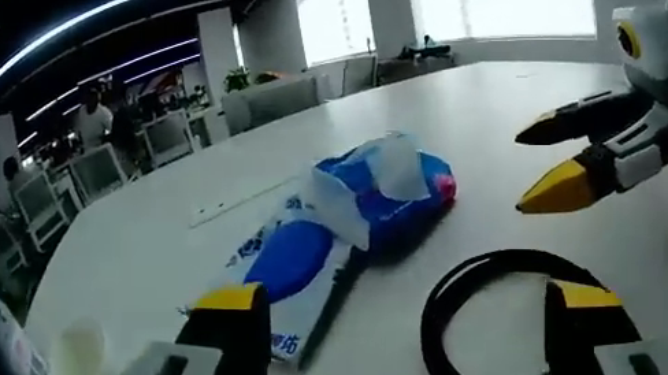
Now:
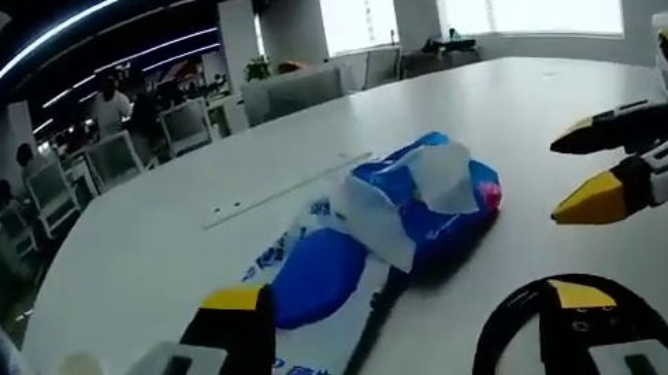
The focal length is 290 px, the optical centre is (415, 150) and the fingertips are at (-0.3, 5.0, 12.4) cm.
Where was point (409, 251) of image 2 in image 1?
[365, 230]
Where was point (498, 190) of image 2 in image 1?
[453, 181]
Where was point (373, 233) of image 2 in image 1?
[336, 219]
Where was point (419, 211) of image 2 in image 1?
[376, 198]
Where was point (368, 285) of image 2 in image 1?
[333, 263]
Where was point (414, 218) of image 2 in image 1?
[371, 205]
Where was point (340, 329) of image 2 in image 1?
[306, 300]
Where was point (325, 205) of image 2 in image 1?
[296, 200]
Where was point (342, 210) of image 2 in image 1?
[311, 201]
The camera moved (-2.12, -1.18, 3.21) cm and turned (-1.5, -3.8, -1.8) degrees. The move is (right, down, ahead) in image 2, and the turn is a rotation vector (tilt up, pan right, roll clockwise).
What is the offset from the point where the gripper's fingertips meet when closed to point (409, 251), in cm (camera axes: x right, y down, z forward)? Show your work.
Same point in image 1: (365, 230)
Lens distortion: small
Without the rotation = (365, 230) rotated by (1.5, 3.8, 1.8) degrees = (383, 220)
Shift in y = 220 - 251 = -31 px
Pixels from centre = 220 - 150 = 70 px
Depth = (focal length * move down - pixels from centre * move ahead) / shift = (290 * (-1.18) - 70 * 3.21) / (-31) = (-342.2 - 224.7) / (-31) = -566.9 / (-31) = 18.3 cm
Right of the camera: about -0.4 cm
Down from the camera: about 6.6 cm
From the fingertips = (right, down, depth) - fingertips = (-0.4, 6.6, 18.3) - (-0.3, 5.0, 12.4) = (-0.1, 1.6, 5.9) cm
Between the fingers? no
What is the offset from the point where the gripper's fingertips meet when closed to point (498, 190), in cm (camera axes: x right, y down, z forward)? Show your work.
Same point in image 1: (453, 181)
Lens distortion: too large to triangulate
Depth: about 25.7 cm
Right of the camera: about 7.7 cm
Down from the camera: about 3.7 cm
From the fingertips = (right, down, depth) - fingertips = (7.7, 3.7, 25.7) - (-0.3, 5.0, 12.4) = (8.0, -1.3, 13.3) cm
Between the fingers? no
